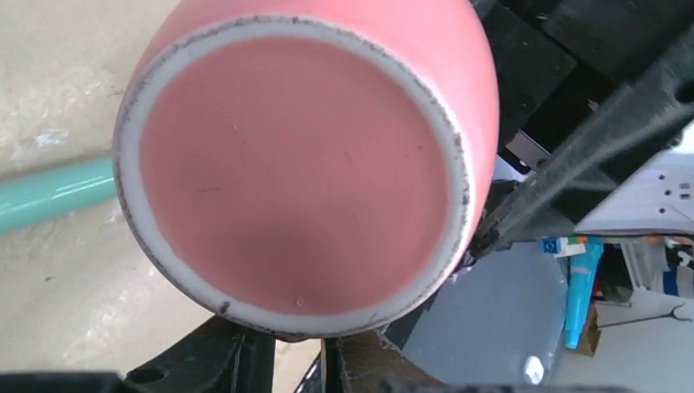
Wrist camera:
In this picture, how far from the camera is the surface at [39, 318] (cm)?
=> 33.5
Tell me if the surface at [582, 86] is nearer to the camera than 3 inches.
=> no
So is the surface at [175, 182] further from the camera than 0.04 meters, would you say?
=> yes
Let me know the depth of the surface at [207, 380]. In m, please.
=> 0.066
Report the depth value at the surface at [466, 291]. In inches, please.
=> 30.1
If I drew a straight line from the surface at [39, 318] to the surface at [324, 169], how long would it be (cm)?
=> 35.8
